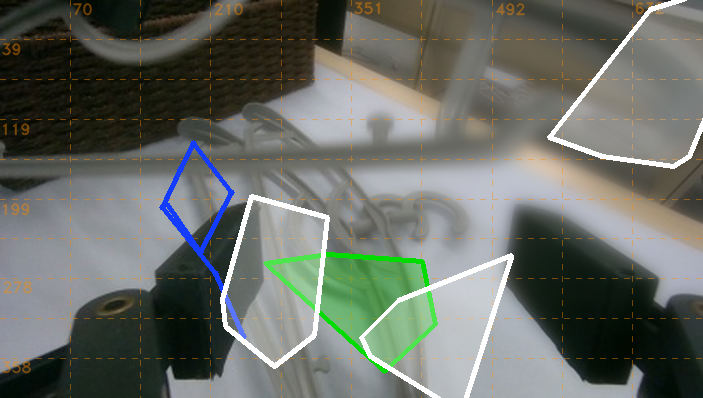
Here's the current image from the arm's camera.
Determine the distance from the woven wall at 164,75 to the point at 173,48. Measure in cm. Best guess: 3.4 cm.
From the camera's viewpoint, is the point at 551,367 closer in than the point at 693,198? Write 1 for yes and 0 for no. 1
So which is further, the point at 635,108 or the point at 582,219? It's the point at 635,108.
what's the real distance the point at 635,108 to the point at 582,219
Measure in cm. Roughly 125.2 cm in a straight line.
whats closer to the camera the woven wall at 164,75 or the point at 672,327 Should be the point at 672,327.
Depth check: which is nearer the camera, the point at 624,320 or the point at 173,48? That's the point at 624,320.
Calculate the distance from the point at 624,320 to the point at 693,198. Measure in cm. approx 189.5 cm
